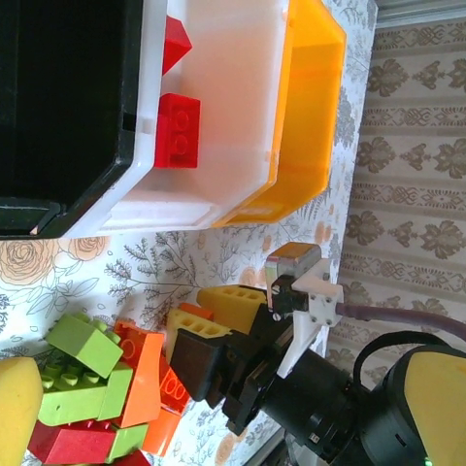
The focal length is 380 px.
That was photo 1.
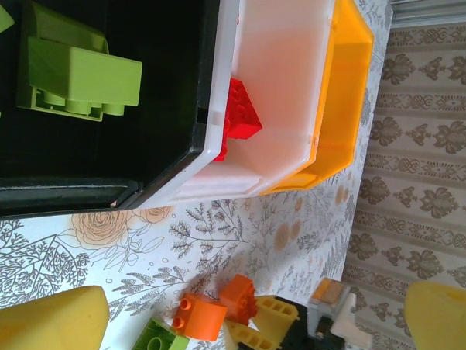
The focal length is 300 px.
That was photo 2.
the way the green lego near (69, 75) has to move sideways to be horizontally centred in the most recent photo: right.
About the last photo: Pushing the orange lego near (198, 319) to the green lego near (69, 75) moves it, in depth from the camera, closer
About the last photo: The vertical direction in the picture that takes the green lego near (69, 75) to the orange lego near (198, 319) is down.
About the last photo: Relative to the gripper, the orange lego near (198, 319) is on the left.
